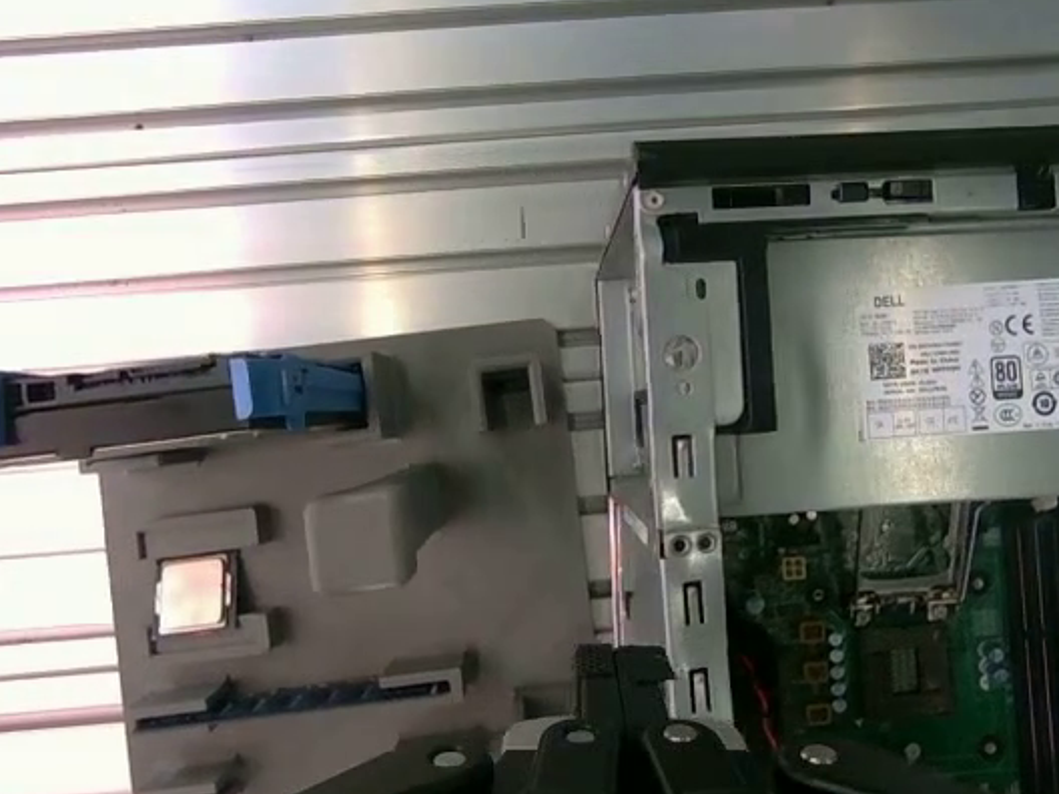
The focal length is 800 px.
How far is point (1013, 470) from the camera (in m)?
0.222
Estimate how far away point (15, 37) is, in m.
0.381
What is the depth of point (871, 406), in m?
0.222
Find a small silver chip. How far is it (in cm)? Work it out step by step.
Pixel: (193, 588)
Edges: (155, 599), (231, 590)
Size in the image = √((231 - 155)² + (599 - 590)²) = 77 px
Actual size ≈ 3.4 cm
Depth = focal length × actual size / size in the image = 800 × 3.4 / 77 = 35.3 cm
